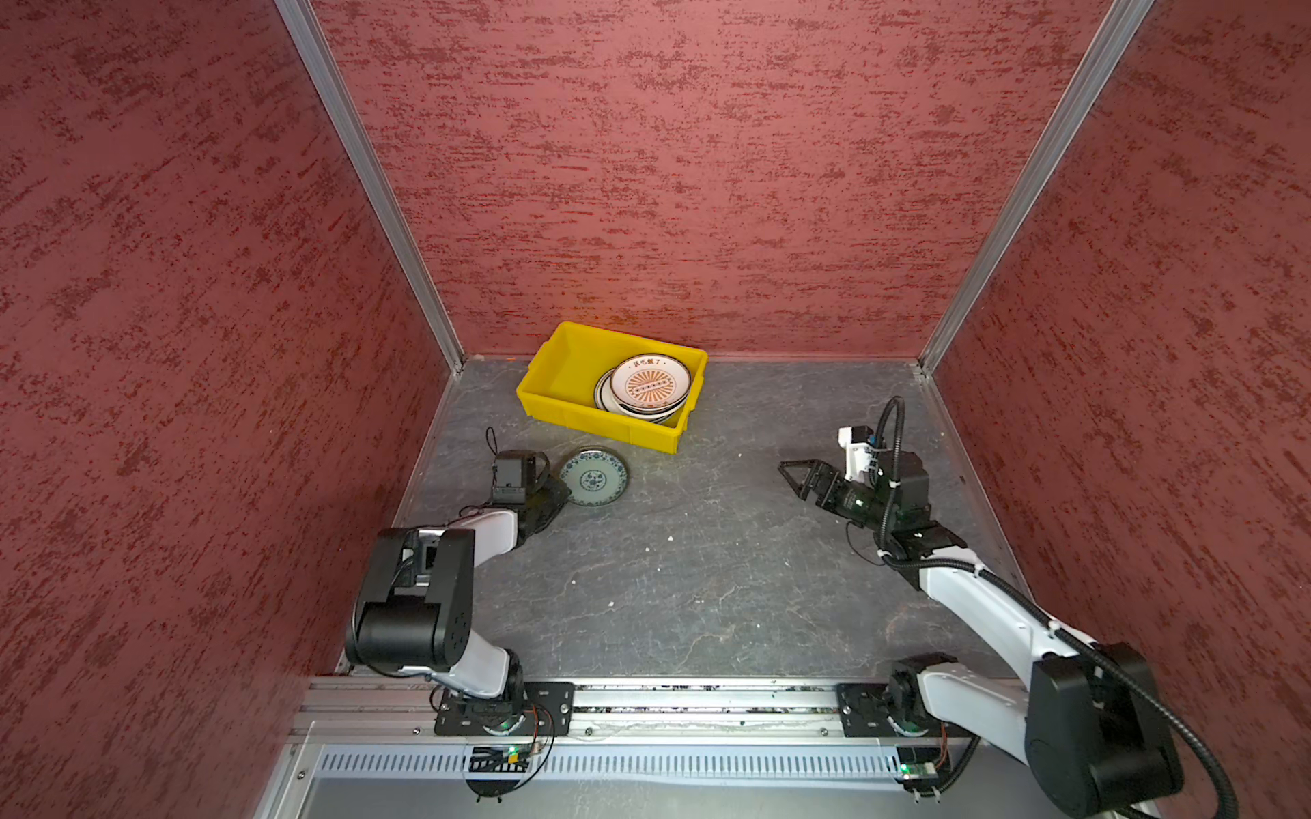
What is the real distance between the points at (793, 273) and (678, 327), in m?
0.296
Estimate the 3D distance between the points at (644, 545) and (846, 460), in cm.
39.9
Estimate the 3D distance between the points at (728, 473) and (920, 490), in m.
0.440
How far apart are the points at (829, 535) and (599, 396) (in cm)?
56.6
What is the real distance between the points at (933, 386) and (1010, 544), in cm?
43.3
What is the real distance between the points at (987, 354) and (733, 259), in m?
0.587
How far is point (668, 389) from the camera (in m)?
1.097
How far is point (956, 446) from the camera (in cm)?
115.7
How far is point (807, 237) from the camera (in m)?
1.019
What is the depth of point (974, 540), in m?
0.949
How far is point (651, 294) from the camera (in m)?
1.128
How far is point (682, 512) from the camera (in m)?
0.977
